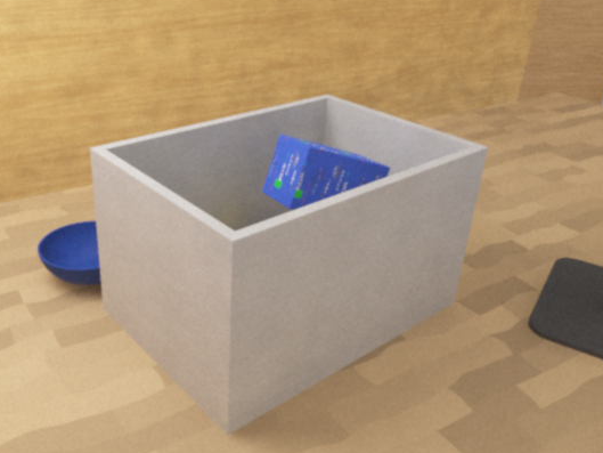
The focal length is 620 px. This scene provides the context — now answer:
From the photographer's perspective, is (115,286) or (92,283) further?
(92,283)

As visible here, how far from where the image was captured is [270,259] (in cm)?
56.0

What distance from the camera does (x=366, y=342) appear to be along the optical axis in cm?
73.9

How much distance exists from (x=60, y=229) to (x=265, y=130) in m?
0.324

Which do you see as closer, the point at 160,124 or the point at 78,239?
the point at 78,239

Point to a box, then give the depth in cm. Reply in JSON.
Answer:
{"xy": [316, 172], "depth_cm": 71.7}

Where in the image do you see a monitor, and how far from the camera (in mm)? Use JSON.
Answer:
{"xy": [595, 289], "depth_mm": 901}

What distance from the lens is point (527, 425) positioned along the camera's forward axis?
2.212 feet

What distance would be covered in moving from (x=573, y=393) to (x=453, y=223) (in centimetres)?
22.3

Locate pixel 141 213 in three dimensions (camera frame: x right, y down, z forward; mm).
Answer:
(-163, -13, 625)

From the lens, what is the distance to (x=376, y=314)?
73.0cm

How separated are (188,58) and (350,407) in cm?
83.7

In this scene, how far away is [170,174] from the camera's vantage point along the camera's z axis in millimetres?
754

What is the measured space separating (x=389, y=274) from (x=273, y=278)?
0.188 m

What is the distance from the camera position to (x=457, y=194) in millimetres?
751

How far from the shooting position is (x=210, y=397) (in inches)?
24.57

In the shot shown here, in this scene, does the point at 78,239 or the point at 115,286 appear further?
the point at 78,239

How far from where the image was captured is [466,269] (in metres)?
0.938

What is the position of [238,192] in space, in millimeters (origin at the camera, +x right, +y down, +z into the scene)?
(-86, -47, 850)
